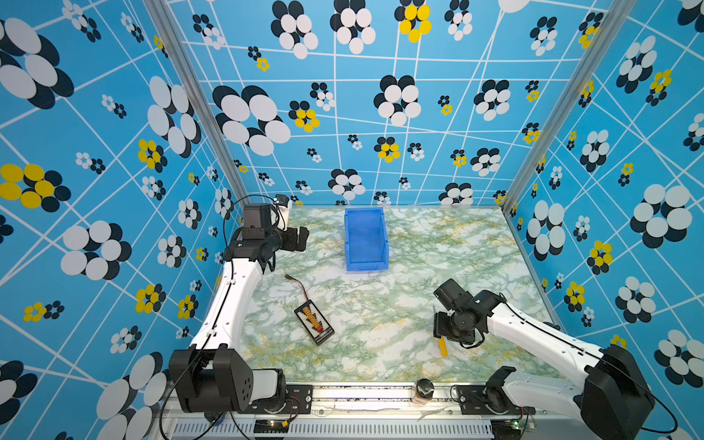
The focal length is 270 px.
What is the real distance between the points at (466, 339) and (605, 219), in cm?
52.2
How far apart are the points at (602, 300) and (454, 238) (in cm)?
49.2
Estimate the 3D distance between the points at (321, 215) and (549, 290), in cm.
93.4
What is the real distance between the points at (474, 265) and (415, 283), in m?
0.249
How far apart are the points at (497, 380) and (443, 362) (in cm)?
18.2
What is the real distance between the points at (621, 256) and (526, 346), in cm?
45.5
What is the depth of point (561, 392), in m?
0.504
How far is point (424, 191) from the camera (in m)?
1.206
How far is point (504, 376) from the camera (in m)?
0.654
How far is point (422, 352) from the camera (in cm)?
83.4
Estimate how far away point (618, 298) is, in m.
0.723
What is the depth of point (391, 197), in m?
1.233
